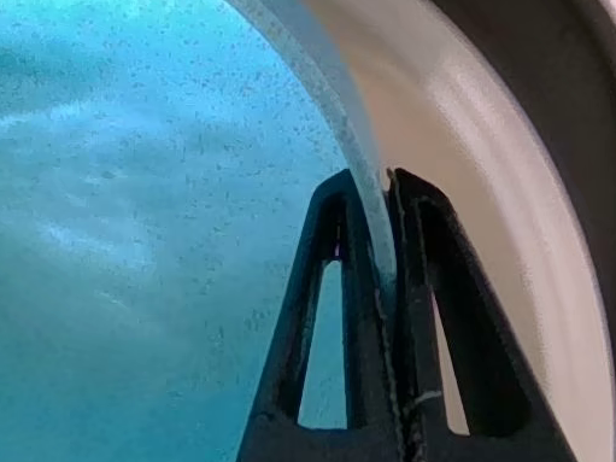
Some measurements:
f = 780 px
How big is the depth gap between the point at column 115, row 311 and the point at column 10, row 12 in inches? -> 0.9
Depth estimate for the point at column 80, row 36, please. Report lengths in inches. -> 5.5
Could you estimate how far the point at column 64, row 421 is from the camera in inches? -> 6.0
